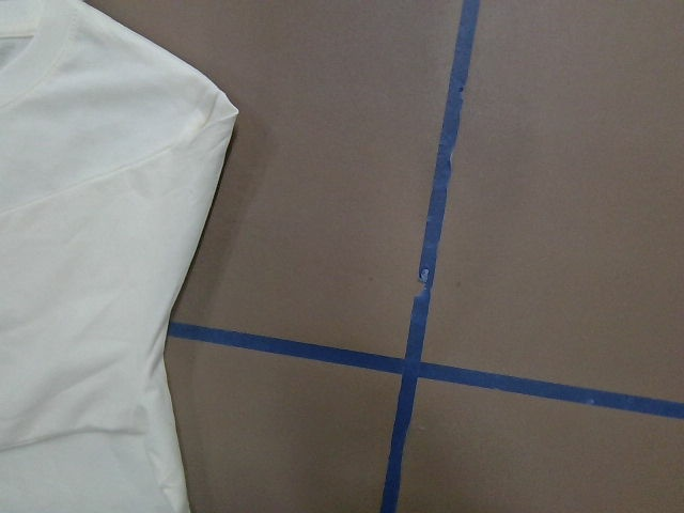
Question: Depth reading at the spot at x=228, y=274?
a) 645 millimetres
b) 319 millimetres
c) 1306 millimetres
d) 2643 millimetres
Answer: b) 319 millimetres

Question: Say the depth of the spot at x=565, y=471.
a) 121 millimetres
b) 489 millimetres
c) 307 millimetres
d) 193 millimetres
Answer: c) 307 millimetres

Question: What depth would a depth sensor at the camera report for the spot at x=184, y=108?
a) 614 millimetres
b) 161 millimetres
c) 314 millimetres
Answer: c) 314 millimetres

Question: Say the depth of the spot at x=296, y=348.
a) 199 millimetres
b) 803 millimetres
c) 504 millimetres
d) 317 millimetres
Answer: d) 317 millimetres

